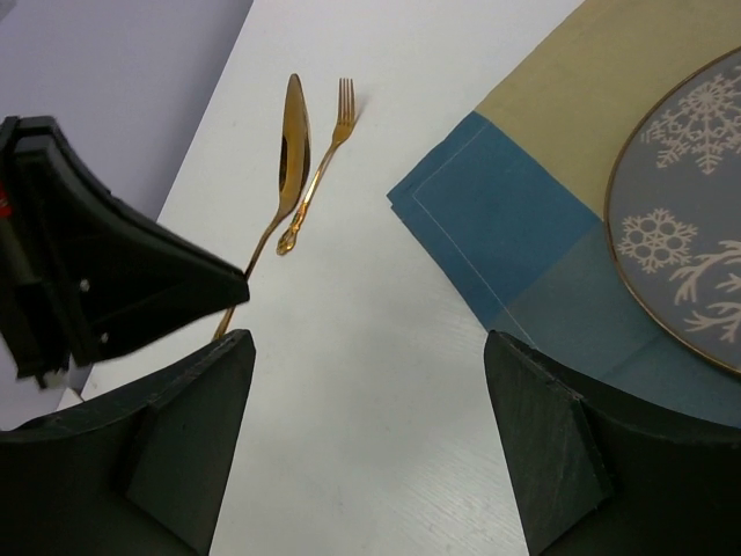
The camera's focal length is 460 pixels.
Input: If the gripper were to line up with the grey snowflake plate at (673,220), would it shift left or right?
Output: right
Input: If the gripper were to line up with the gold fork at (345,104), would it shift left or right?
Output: left
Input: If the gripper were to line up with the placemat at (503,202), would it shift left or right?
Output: right
